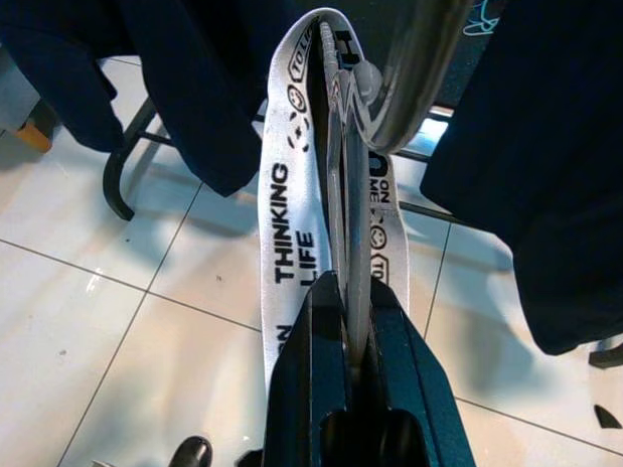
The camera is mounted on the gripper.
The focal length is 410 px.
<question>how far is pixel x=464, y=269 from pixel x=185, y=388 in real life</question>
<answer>They're about 60.6cm apart.</answer>
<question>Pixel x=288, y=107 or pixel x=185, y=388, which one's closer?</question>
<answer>The closer one is pixel x=288, y=107.</answer>
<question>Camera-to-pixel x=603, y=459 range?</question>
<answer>About 69.3cm.</answer>
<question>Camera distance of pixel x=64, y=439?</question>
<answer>Approximately 75.7cm.</answer>
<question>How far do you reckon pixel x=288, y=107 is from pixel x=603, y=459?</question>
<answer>Approximately 85.7cm.</answer>
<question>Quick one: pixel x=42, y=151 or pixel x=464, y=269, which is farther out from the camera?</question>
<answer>I think pixel x=42, y=151.</answer>
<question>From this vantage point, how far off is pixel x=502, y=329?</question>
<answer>Close to 79.5cm.</answer>
